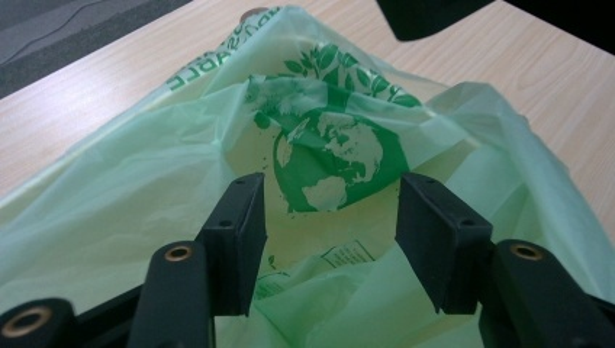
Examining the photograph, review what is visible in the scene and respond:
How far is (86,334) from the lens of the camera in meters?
0.06

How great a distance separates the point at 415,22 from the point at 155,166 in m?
0.10

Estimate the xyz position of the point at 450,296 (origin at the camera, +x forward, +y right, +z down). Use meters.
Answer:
(0.074, 0.034, 0.029)

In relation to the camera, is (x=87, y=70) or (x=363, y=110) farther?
(x=87, y=70)

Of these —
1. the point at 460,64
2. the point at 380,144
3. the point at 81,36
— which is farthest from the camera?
the point at 81,36

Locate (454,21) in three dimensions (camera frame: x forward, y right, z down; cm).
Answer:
(8.1, 3.8, -4.0)

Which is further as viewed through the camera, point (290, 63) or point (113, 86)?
point (113, 86)

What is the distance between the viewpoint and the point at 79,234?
0.323 ft

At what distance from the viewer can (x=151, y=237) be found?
9.2cm

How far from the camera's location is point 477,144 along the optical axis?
0.11m

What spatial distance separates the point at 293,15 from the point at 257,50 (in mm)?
22

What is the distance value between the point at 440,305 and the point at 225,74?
0.366ft

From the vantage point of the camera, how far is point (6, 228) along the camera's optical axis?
0.297ft

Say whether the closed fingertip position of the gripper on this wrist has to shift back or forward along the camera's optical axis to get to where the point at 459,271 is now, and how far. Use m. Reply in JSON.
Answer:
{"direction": "back", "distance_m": 0.041}

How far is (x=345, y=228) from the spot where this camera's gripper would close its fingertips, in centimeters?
5.7

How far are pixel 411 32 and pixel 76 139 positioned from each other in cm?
30.2

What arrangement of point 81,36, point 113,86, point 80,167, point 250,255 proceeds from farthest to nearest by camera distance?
point 81,36
point 113,86
point 80,167
point 250,255

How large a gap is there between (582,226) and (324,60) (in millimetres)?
108

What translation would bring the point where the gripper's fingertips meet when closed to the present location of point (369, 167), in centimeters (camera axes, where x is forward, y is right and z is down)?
(2.3, 1.7, -1.1)

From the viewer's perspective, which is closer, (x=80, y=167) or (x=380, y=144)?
(x=80, y=167)

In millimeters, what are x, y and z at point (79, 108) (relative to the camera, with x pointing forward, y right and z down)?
(294, -215, -63)

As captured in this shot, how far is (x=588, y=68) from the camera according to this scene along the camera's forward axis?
349 millimetres

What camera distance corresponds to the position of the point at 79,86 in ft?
1.00

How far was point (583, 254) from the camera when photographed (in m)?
0.08

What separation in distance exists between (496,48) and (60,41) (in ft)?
5.03

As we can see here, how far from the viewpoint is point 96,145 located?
0.341 ft

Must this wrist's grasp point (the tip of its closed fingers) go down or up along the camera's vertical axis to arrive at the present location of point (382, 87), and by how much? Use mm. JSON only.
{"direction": "up", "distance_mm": 42}
